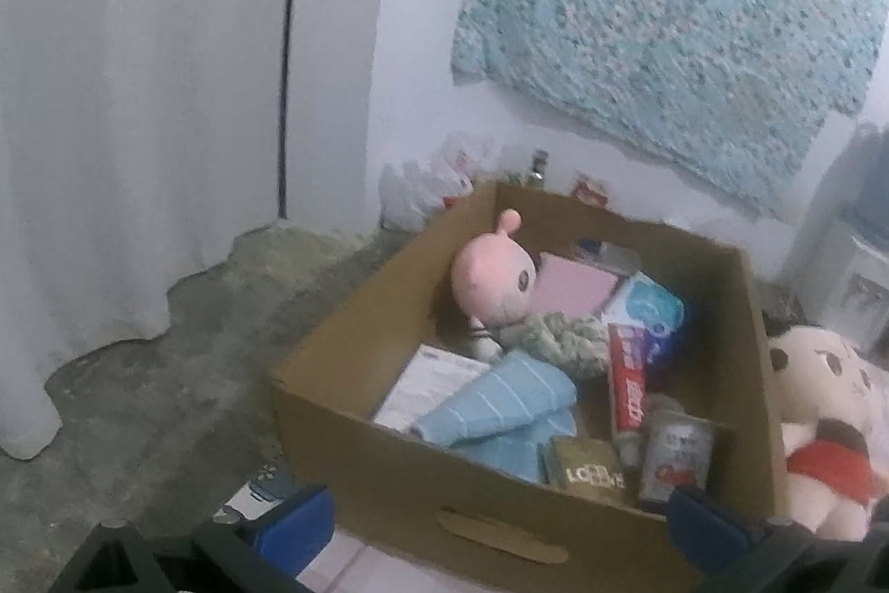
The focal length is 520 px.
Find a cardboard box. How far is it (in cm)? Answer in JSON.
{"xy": [385, 470], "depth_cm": 27.3}
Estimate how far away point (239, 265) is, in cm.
125.2
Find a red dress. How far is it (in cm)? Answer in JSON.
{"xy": [832, 470], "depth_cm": 33.4}
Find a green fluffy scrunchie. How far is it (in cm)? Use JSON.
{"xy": [562, 337], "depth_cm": 43.0}
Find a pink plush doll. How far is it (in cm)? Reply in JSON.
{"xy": [493, 278], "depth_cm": 44.9}
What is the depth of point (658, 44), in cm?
137.7
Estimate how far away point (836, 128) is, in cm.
134.5
